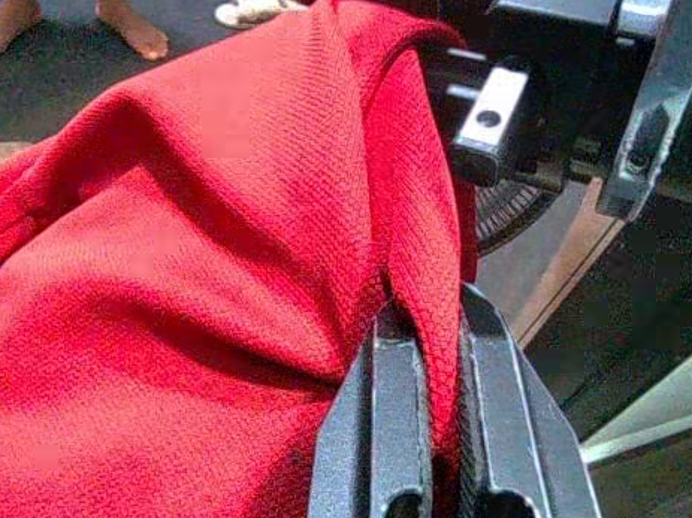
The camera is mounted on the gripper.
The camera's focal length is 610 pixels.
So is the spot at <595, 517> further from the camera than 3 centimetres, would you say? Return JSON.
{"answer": true}
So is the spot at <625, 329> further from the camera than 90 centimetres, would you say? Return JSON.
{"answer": false}
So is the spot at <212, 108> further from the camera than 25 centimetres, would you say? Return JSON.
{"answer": false}
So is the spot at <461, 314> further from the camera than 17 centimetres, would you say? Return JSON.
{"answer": false}
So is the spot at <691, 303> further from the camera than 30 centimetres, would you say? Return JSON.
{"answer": true}
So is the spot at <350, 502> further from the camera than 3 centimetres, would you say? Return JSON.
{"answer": true}
